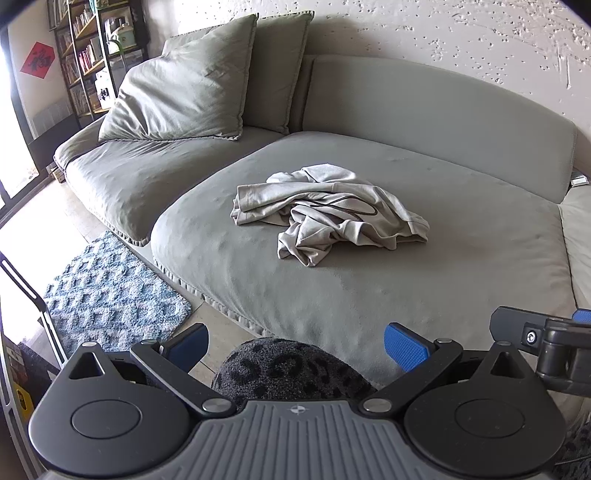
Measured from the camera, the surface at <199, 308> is 78 cm away.
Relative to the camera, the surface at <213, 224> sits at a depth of 45 cm.
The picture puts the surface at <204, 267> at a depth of 42 cm.
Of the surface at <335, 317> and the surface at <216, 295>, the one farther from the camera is the surface at <216, 295>.
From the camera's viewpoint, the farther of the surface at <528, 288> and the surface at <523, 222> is the surface at <523, 222>.
